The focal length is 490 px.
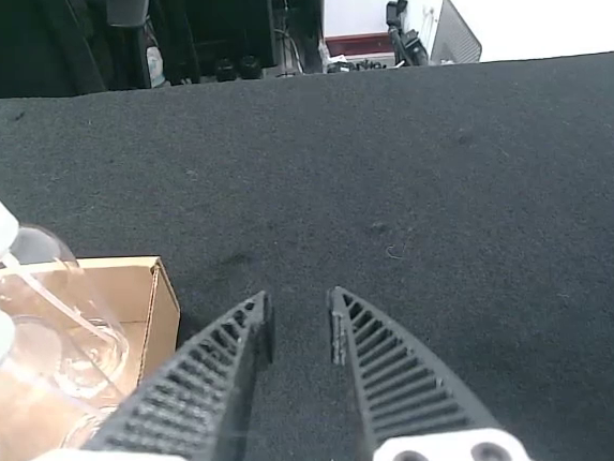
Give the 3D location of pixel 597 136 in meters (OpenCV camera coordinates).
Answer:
(0.193, -0.062, 0.322)

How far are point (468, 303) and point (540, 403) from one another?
0.184ft

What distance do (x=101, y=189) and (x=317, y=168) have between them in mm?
138

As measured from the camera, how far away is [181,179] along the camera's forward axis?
31.3 cm

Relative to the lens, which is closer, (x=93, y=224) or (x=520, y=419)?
(x=520, y=419)

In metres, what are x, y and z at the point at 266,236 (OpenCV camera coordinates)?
(-0.024, 0.003, 0.283)

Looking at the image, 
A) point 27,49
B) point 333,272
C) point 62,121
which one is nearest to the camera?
point 333,272

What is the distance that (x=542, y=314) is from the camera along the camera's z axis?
248 millimetres

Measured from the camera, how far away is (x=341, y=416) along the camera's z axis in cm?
22.2

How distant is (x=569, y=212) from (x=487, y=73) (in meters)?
0.138

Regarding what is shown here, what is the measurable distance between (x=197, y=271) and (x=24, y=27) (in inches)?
21.52

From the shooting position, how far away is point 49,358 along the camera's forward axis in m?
0.166

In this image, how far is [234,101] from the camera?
360 millimetres

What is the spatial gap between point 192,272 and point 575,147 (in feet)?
0.841

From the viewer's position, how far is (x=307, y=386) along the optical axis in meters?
0.231

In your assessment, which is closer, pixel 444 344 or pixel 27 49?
pixel 444 344

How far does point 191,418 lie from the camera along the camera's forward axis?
0.088 m

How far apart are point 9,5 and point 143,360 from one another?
0.611 m

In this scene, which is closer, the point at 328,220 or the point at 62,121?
the point at 328,220

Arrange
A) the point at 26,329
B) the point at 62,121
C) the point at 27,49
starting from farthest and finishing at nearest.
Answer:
the point at 27,49, the point at 62,121, the point at 26,329

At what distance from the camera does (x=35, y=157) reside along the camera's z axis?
33.0 centimetres

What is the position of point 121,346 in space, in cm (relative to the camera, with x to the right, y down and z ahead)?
(-8.7, 5.5, 23.0)

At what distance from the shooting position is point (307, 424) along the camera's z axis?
0.221 m
